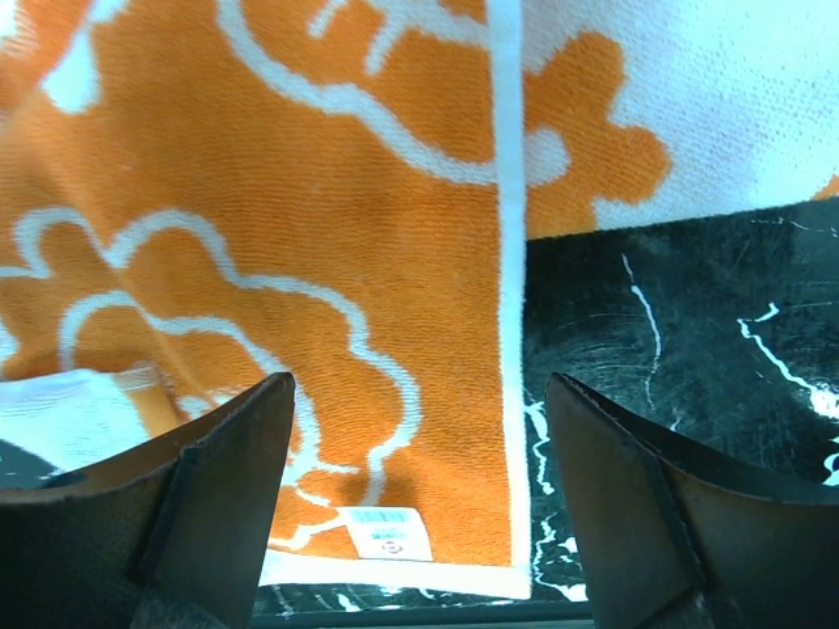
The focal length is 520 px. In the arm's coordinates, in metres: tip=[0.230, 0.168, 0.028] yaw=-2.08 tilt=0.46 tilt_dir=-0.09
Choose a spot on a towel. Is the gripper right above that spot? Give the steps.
Towel: pixel (252, 189)
Spot straight below the gripper: (428, 361)
Gap right in the picture ~ -0.046 m
Gap up in the picture ~ 0.054 m
Picture right, in the arm's axes = (cos(yaw), sin(yaw)) = (cos(-2.08), sin(-2.08)) = (-0.487, -0.873)
Picture up, in the arm's axes = (-sin(yaw), cos(yaw)) = (0.873, -0.487)
Move = gap right * picture right + gap up * picture up = -0.046 * (-0.487, -0.873) + 0.054 * (0.873, -0.487) = (0.070, 0.014) m
Goal = tip + move = (0.230, 0.168) + (0.070, 0.014) = (0.300, 0.182) m
Length of the move = sqrt(0.070**2 + 0.014**2) = 0.071 m
Lined up (within 0.02 m)? 0.071 >= 0.02, so no
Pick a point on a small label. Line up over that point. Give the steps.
Small label: pixel (383, 531)
Spot straight below the gripper: (428, 361)
Gap right in the picture ~ -0.020 m
Gap up in the picture ~ -0.085 m
Picture right, in the arm's axes = (cos(yaw), sin(yaw)) = (cos(-2.08), sin(-2.08)) = (-0.487, -0.873)
Picture up, in the arm's axes = (-sin(yaw), cos(yaw)) = (0.873, -0.487)
Move = gap right * picture right + gap up * picture up = -0.020 * (-0.487, -0.873) + (-0.085) * (0.873, -0.487) = (-0.064, 0.059) m
Goal = tip + move = (0.230, 0.168) + (-0.064, 0.059) = (0.166, 0.227) m
Length of the move = sqrt((-0.064)**2 + 0.059**2) = 0.087 m
Lined up to begin with (within 0.02 m)? 0.087 >= 0.02, so no
